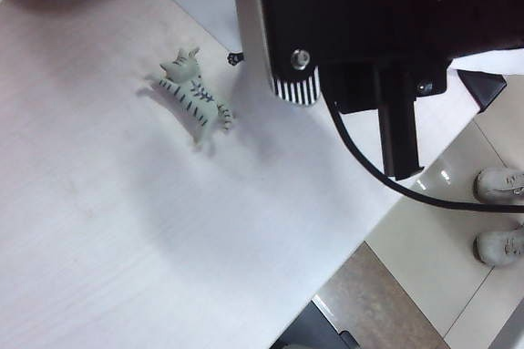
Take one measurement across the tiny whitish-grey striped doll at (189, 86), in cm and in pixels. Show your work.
Actual span ≈ 4.6 cm
Endpoints: (175, 59), (212, 126)
Apparent span = √((212 − 175)² + (126 − 59)²) = 77 px
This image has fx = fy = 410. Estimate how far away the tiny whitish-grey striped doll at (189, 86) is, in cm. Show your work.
Distance from the camera = focal length × actual span / apparent span = 410 × 4.6 / 77 = 24.5 cm
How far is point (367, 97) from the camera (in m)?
0.212
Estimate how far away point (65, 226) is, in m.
0.232
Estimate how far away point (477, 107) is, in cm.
35.6
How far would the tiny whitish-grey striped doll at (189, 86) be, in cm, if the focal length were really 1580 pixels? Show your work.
Distance from the camera = focal length × actual span / apparent span = 1580 × 4.6 / 77 = 94.4 cm
